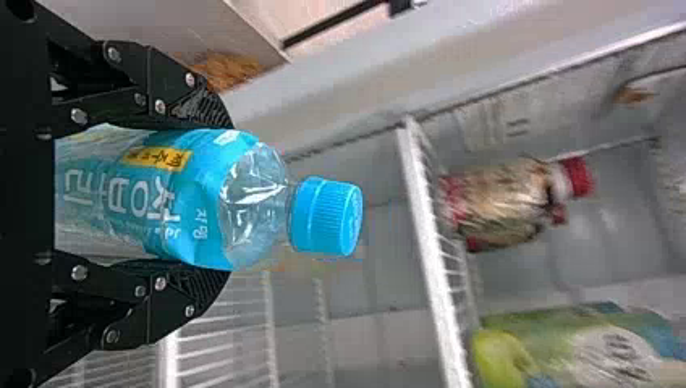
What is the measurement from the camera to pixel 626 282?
1.630 feet

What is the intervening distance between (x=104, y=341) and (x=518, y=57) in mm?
312

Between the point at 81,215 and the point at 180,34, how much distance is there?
1.169 meters

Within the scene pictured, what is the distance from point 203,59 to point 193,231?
4.197 ft

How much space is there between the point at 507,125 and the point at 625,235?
0.287 m

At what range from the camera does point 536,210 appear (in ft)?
0.993

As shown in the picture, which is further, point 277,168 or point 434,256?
point 434,256

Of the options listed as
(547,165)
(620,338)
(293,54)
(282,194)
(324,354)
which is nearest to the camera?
(282,194)

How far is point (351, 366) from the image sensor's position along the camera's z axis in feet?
2.066

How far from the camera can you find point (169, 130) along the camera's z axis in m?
0.153

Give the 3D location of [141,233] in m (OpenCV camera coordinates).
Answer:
(-0.083, 0.017, 0.140)

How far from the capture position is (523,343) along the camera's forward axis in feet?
0.931

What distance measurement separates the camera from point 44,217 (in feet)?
0.275

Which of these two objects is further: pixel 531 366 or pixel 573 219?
pixel 573 219

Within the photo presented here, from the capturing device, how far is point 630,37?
27.2 cm

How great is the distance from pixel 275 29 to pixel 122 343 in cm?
131.9

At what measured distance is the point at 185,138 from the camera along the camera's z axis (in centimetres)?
14.6

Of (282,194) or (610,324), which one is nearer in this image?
(282,194)

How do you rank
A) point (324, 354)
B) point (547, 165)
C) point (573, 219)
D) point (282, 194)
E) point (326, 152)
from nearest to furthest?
point (282, 194) < point (547, 165) < point (326, 152) < point (573, 219) < point (324, 354)

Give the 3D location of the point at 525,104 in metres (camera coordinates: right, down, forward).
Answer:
(0.178, -0.089, 0.353)

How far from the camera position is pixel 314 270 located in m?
0.515

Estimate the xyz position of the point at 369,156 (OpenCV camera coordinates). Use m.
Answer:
(0.026, -0.044, 0.425)

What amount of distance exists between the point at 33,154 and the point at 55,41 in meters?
0.038
